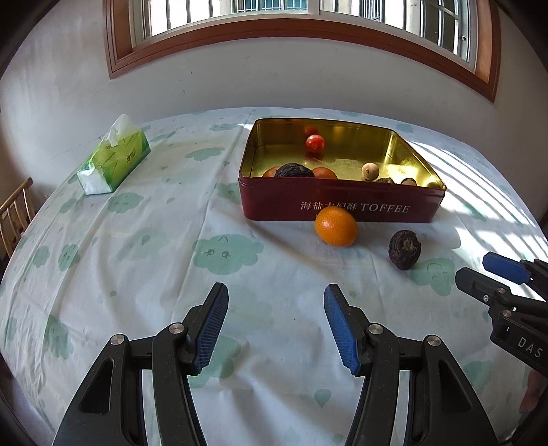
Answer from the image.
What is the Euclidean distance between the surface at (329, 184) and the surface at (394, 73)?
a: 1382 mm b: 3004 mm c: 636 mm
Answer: c: 636 mm
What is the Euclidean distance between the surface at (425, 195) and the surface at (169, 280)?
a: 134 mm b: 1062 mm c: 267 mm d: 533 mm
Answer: c: 267 mm
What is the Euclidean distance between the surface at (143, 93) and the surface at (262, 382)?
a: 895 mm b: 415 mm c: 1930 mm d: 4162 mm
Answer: a: 895 mm
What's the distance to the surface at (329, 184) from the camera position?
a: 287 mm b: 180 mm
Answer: b: 180 mm
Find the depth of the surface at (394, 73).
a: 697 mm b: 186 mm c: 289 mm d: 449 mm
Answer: d: 449 mm
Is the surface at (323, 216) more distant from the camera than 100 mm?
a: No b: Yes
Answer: b: Yes
